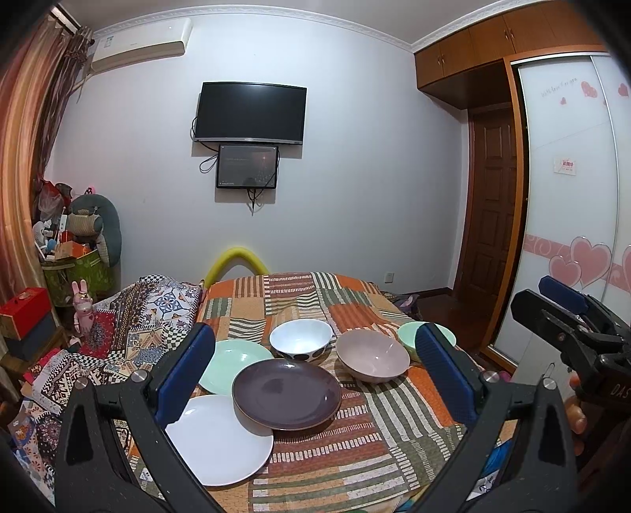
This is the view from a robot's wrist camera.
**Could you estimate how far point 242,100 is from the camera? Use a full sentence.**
The camera is separated from point 242,100 by 1.31 m.

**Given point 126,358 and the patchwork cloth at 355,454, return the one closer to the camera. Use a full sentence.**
Depth-wise, of point 126,358 and the patchwork cloth at 355,454, the nearer is the patchwork cloth at 355,454.

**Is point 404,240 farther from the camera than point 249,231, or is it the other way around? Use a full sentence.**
Of point 404,240 and point 249,231, the more remote from the camera is point 404,240.

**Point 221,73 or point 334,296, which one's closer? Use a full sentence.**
In the comparison between point 334,296 and point 221,73, the closer to the camera is point 334,296.

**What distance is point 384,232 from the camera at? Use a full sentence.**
The distance between the camera and point 384,232 comes out to 1.97 m.

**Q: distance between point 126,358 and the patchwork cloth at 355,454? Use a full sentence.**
The actual distance between point 126,358 and the patchwork cloth at 355,454 is close to 0.73 m.

